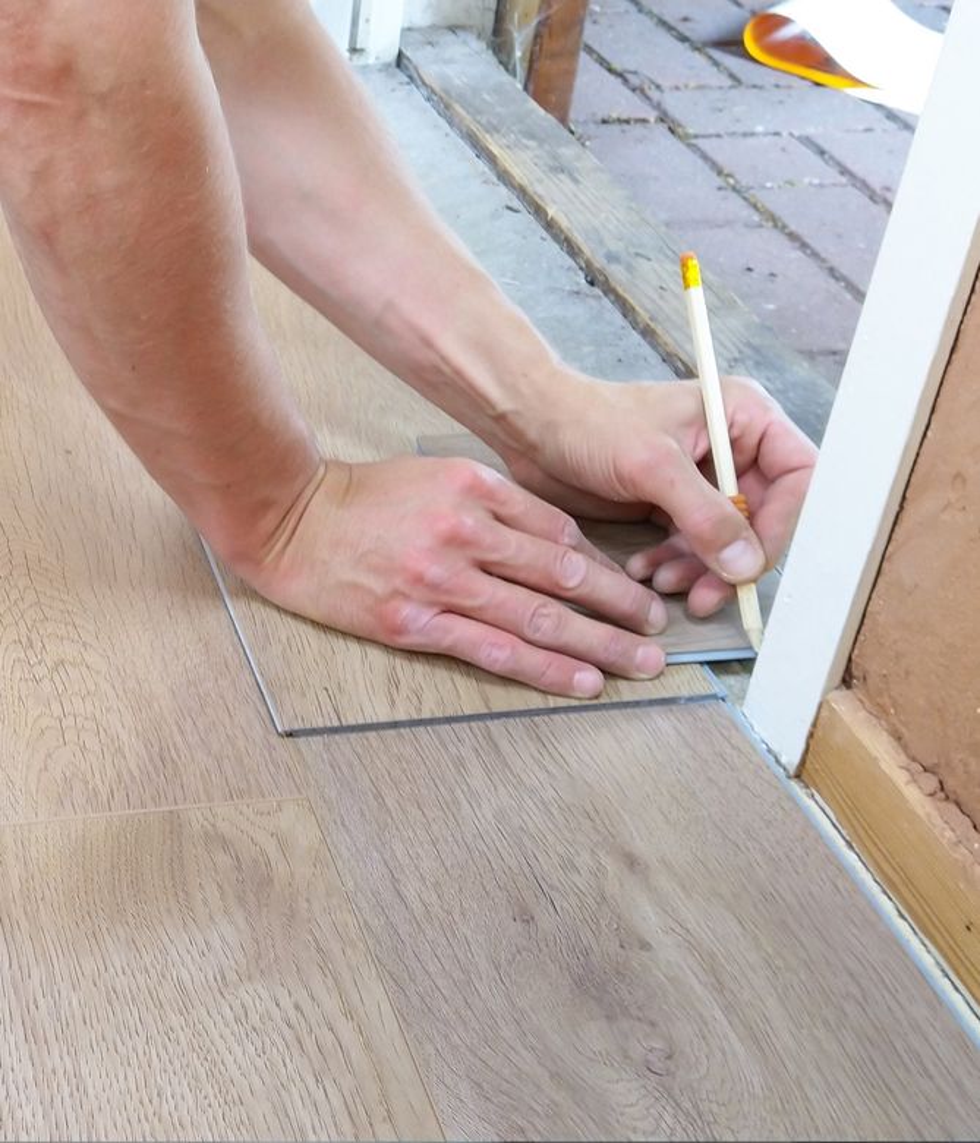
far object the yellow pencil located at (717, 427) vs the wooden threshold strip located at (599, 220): The wooden threshold strip
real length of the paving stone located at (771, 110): 18 cm
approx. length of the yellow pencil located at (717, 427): 19 cm
